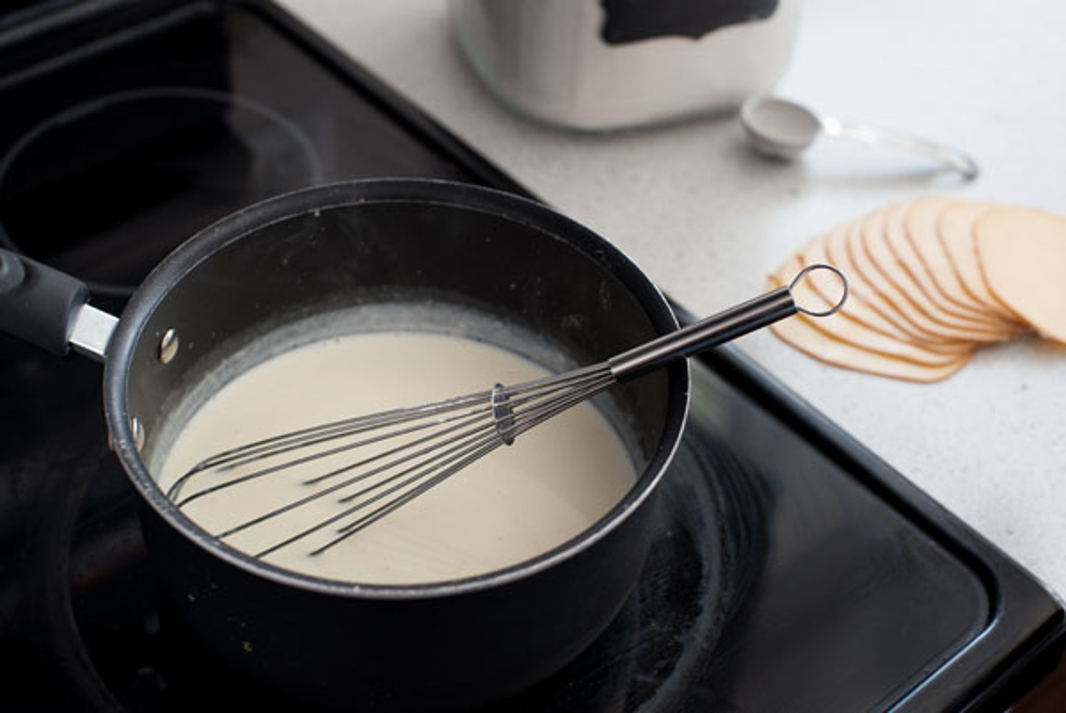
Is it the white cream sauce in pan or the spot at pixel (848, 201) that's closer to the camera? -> the white cream sauce in pan
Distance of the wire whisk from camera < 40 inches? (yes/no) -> yes
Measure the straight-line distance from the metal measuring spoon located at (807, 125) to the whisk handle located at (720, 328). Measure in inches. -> approx. 10.8 inches
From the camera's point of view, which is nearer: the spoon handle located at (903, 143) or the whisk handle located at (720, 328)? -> the whisk handle
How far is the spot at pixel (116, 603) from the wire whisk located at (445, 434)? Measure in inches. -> approx. 5.0 inches
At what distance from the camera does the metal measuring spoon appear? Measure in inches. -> approx. 32.4 inches
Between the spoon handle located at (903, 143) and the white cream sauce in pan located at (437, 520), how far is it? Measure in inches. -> approx. 12.3 inches
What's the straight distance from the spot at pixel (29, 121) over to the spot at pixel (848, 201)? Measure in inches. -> approx. 14.2 inches
